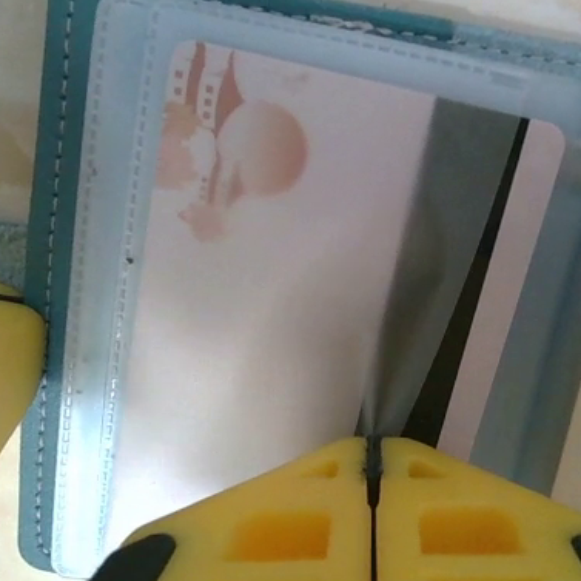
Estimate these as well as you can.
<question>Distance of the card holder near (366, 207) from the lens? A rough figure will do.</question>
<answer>About 9 cm.</answer>
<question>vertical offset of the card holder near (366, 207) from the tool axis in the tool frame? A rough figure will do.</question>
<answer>4 cm up.</answer>
